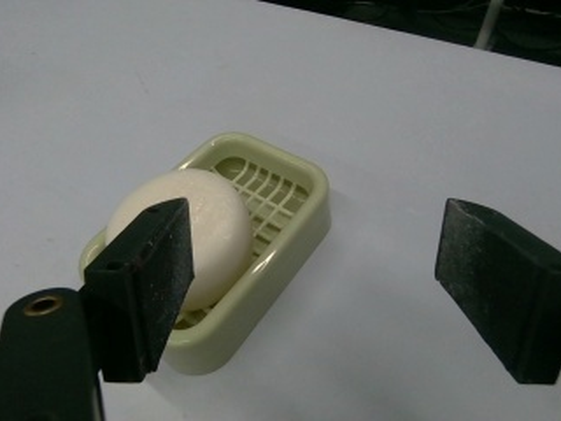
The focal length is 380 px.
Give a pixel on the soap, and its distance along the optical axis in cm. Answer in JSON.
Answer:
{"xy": [214, 218], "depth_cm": 16.9}

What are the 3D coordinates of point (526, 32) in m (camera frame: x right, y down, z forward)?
(1.053, -0.761, 1.609)

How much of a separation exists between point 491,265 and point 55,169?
28.7 cm

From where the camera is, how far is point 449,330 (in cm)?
18.1

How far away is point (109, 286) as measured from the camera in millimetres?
68

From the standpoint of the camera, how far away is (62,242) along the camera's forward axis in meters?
0.23

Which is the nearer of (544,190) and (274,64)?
(544,190)

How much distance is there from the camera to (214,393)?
6.79 inches

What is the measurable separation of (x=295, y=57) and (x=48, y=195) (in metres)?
0.23

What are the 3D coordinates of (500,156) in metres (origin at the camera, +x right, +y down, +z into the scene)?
(0.144, -0.035, 0.247)

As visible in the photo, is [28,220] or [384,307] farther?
[28,220]

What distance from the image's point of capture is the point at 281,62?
13.27 inches

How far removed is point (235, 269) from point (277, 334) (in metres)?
0.04

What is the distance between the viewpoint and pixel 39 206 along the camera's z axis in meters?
0.25

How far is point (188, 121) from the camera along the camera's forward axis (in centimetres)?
29.6

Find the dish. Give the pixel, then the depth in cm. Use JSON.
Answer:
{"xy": [304, 232], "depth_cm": 19.3}

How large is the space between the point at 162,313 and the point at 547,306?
7.5cm

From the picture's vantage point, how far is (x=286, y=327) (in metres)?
0.19
